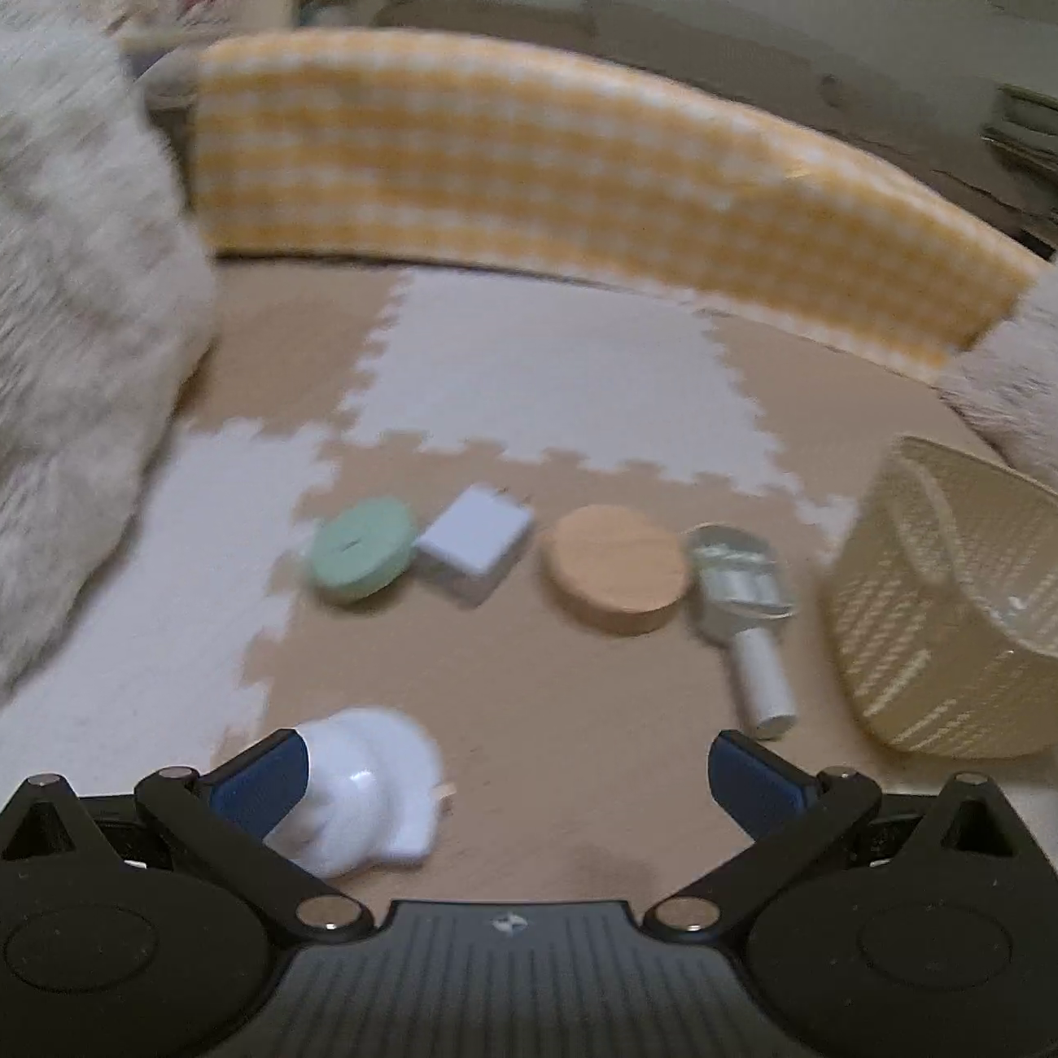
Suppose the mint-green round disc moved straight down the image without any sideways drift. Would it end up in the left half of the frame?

yes

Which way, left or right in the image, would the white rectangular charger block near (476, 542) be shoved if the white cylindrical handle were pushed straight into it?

left

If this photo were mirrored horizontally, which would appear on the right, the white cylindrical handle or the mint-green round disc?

the mint-green round disc

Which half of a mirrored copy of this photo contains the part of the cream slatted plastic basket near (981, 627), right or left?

left

